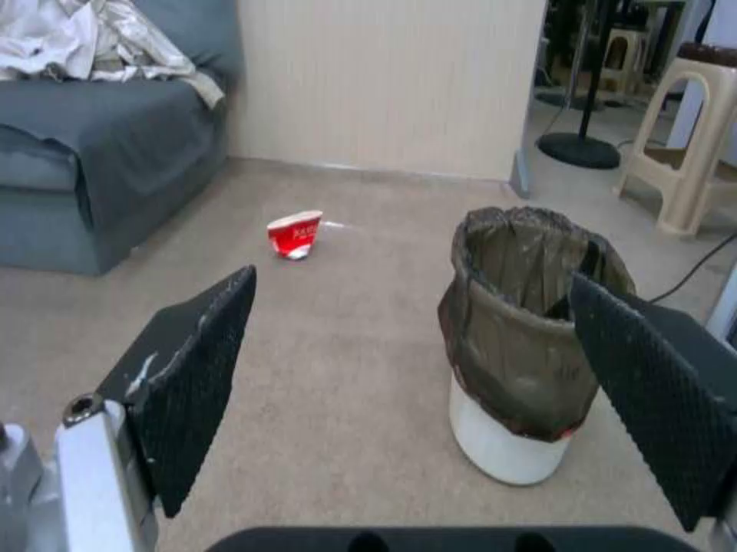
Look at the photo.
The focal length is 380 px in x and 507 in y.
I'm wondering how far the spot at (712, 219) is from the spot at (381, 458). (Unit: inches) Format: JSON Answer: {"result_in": 64.9}
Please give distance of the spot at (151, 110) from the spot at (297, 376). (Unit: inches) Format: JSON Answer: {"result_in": 27.9}
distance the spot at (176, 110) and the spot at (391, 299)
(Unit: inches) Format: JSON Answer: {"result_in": 30.1}
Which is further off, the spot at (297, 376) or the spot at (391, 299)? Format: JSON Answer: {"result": "spot at (391, 299)"}
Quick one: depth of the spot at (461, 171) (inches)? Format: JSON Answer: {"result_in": 62.7}
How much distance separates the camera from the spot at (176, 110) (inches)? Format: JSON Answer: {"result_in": 43.3}
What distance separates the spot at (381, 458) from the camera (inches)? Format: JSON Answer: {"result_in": 23.5}
